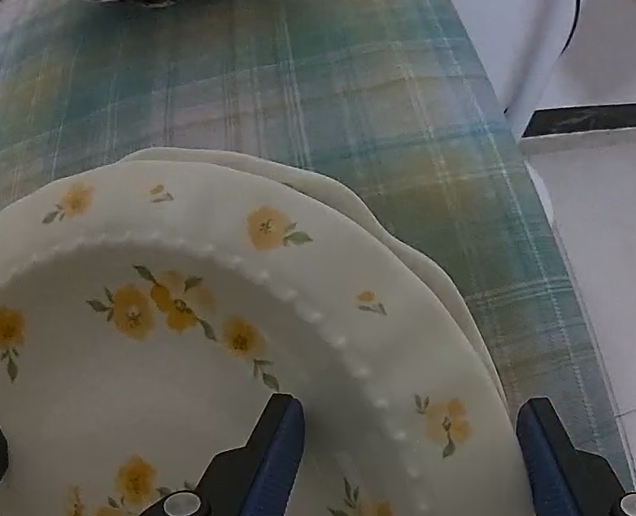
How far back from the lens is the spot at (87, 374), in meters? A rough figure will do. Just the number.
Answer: 0.14
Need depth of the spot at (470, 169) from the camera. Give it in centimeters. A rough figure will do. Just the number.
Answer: 19
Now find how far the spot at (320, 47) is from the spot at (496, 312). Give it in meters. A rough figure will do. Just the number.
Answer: 0.15
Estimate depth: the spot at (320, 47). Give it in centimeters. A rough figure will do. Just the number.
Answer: 23
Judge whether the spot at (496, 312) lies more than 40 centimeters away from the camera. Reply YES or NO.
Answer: NO
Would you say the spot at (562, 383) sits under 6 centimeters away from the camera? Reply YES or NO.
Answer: NO
